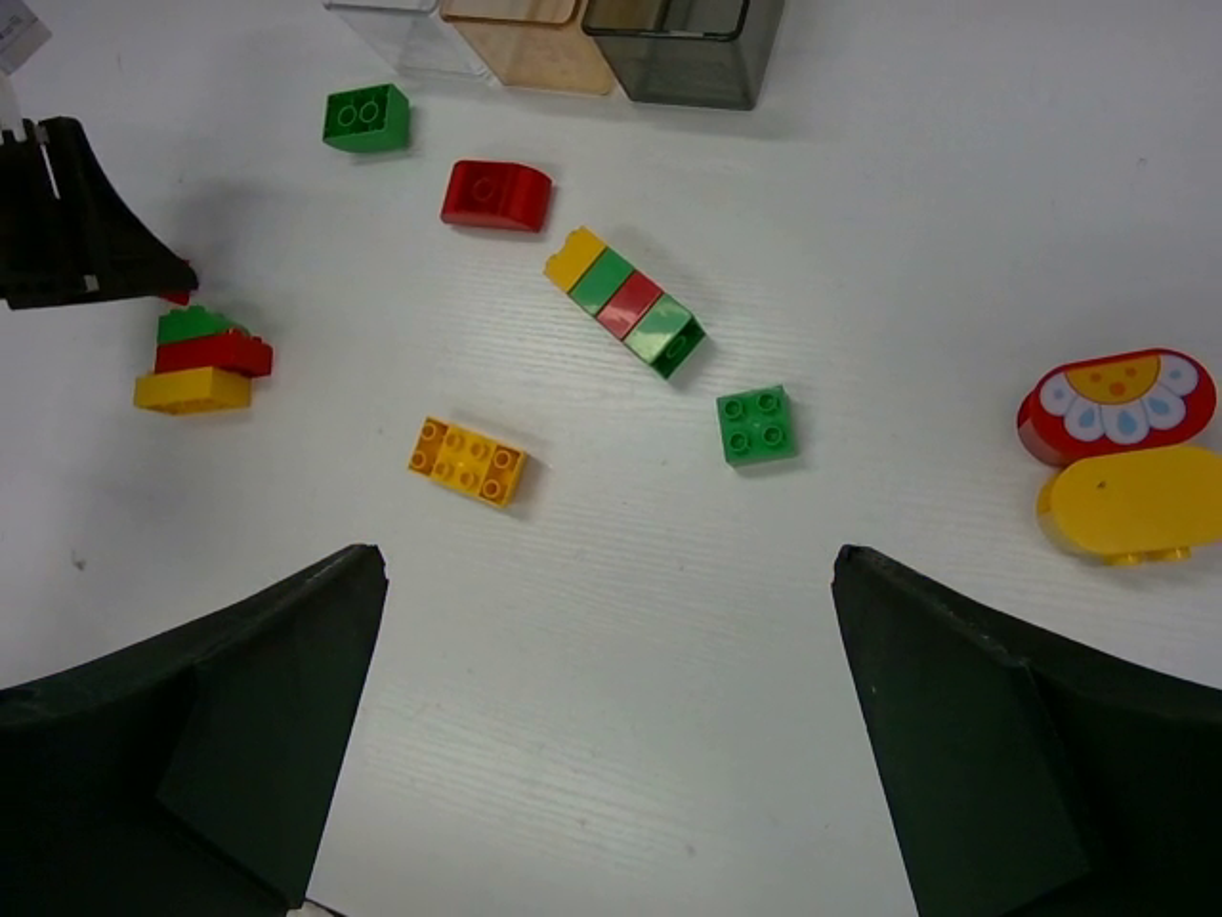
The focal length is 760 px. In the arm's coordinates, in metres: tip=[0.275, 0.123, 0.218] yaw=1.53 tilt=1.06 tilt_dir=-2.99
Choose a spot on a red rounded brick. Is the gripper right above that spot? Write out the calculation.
Red rounded brick: at (1117, 402)
Where the gripper would land: (763, 573)
Offset right in the picture ≈ 0.144 m
Offset up in the picture ≈ 0.064 m
Picture right, in the arm's axes = (cos(yaw), sin(yaw)) = (cos(1.53), sin(1.53)) = (0.041, 0.999)
Picture up, in the arm's axes = (-sin(yaw), cos(yaw)) = (-0.999, 0.041)
Move = offset right × picture right + offset up × picture up = 0.144 × (0.041, 0.999) + 0.064 × (-0.999, 0.041) = (-0.058, 0.146) m
Target = tip + move = (0.275, 0.123) + (-0.058, 0.146) = (0.217, 0.269) m
Distance to move = √((-0.058)² + 0.146²) = 0.157 m
Lined up (within 0.02 m)? 0.157 ≥ 0.02, so no
